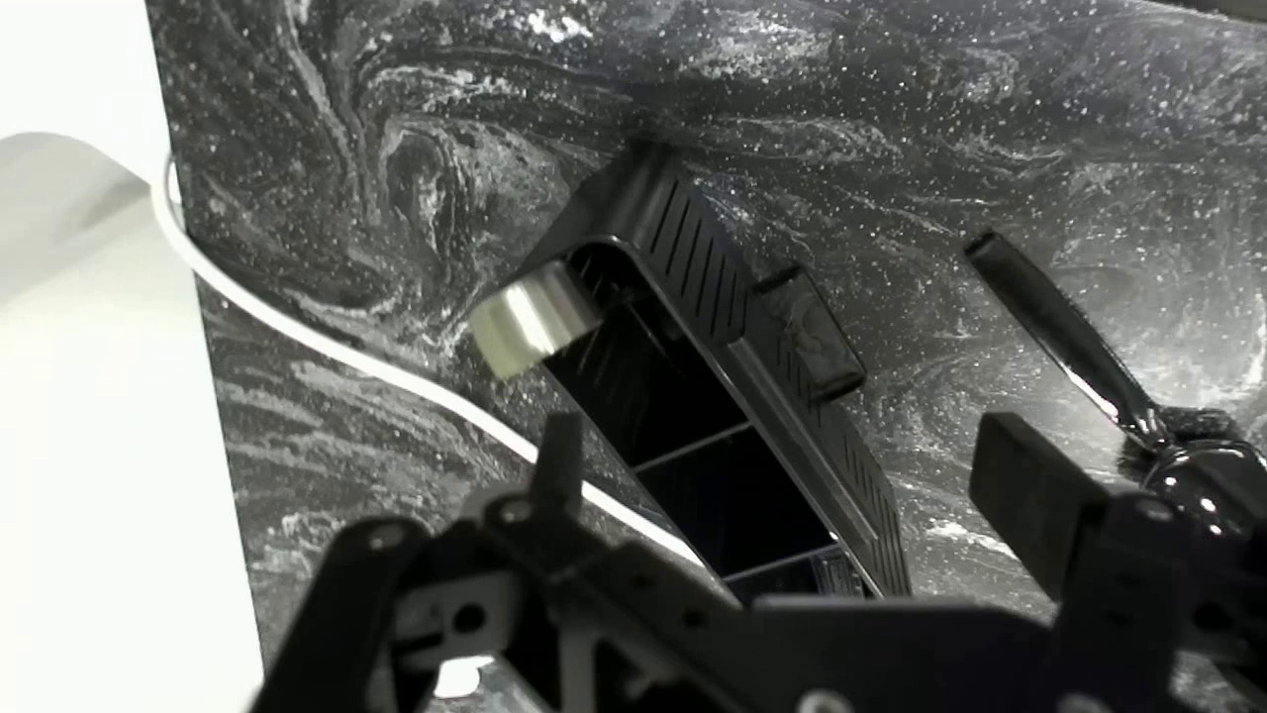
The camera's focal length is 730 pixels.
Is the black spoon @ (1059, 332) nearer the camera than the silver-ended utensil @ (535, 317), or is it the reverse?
The silver-ended utensil

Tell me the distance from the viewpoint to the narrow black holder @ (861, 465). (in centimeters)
37.4 cm

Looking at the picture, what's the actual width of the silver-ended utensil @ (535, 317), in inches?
1.6 in

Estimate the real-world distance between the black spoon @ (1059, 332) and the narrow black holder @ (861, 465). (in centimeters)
11.3 cm

